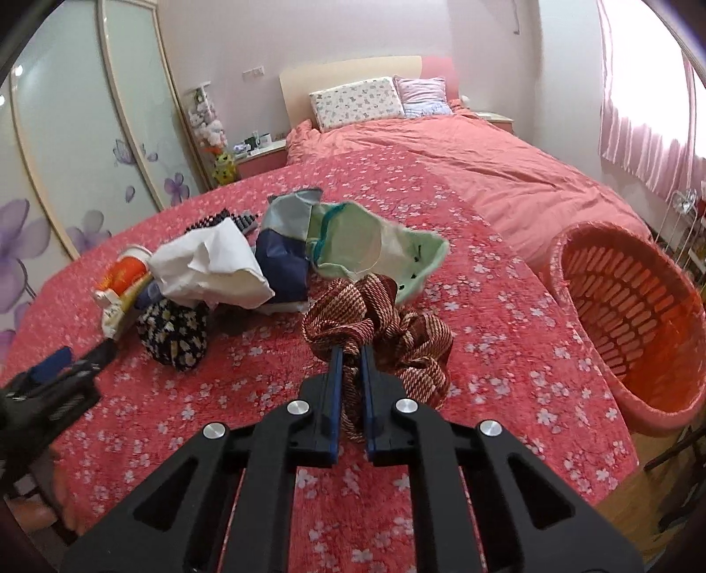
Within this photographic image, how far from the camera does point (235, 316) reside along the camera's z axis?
20.6cm

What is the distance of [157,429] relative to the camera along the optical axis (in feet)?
0.453

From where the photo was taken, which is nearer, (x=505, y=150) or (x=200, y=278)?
(x=200, y=278)

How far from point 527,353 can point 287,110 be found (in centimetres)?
220.6

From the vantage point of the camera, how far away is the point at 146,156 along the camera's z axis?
114.7cm

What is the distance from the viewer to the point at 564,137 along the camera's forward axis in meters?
1.751

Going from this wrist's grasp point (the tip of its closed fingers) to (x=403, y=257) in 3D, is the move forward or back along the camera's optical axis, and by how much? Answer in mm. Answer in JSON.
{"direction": "forward", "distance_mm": 50}

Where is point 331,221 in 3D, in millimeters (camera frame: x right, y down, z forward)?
(-16, -49, 198)

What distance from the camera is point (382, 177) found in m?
0.354

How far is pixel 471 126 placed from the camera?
56.33 inches

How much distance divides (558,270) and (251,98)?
2.306m

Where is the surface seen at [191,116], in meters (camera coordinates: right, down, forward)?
(-1.225, -1.302, 1.488)

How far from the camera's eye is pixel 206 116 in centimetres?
153.3

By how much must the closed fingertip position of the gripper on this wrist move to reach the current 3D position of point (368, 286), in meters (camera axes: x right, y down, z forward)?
(0.006, -0.037, 0.000)

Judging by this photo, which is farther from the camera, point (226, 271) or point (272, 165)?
point (272, 165)

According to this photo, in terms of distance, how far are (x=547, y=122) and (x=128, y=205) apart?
3.535m

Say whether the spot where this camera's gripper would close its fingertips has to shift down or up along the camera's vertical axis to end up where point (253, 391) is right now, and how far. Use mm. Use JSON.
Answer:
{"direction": "down", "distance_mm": 30}

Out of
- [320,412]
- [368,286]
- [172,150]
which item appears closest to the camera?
[320,412]

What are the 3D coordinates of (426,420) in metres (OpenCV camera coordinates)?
(0.020, 0.037, 0.068)

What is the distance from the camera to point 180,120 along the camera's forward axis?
5.075 feet

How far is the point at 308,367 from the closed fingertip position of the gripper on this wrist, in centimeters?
4.8

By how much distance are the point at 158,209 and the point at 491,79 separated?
2949 mm

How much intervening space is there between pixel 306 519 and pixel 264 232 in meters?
0.192

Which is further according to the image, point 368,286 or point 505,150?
point 505,150

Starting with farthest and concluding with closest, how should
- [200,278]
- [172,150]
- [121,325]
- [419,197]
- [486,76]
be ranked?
1. [486,76]
2. [172,150]
3. [419,197]
4. [121,325]
5. [200,278]

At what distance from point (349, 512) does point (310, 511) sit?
0.020m

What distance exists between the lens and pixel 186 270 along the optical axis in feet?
0.548
